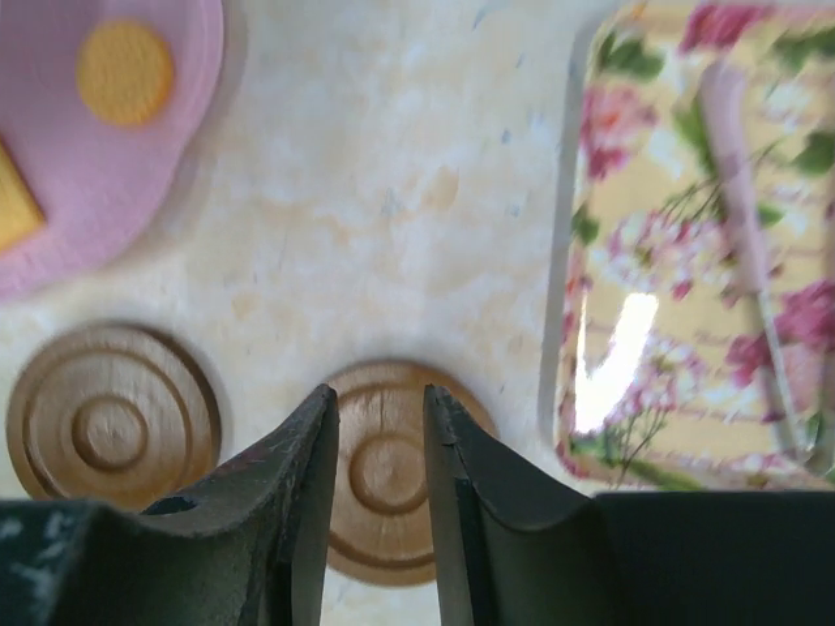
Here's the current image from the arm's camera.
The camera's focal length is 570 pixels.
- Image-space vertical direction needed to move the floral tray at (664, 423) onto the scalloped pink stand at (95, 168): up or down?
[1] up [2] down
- 1
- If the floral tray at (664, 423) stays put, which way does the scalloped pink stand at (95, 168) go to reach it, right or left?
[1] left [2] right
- 2
